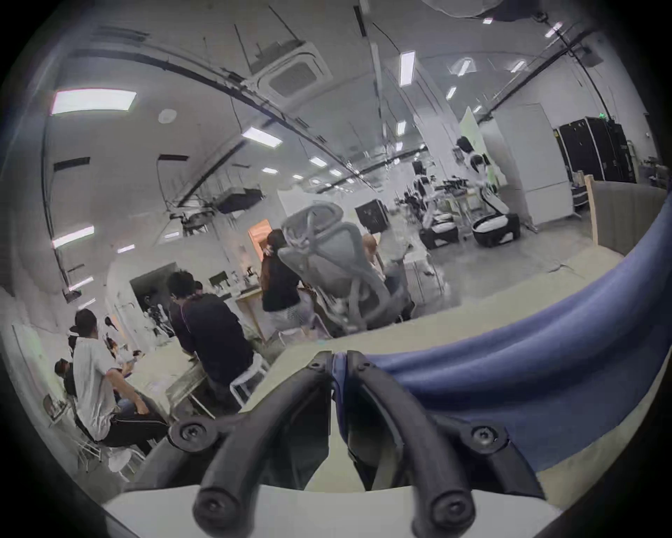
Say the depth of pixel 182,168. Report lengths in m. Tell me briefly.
The camera is separated from pixel 182,168 by 4.564 metres.

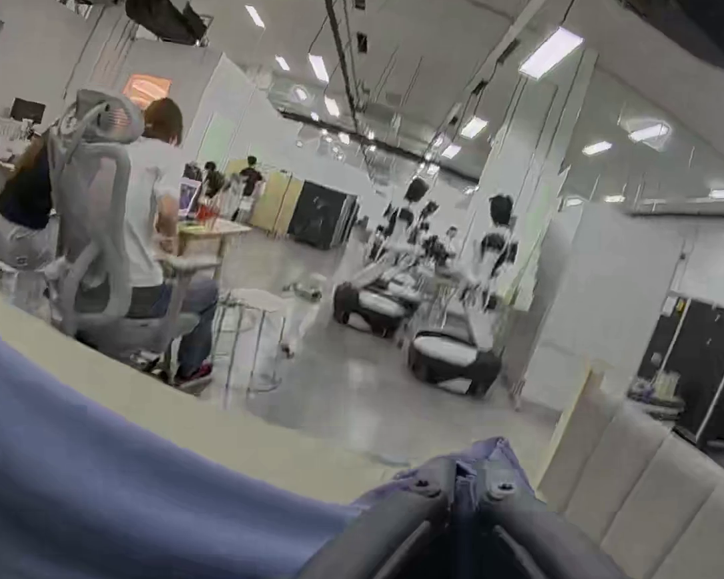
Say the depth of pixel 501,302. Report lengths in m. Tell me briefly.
The camera is separated from pixel 501,302 by 2.996 metres.

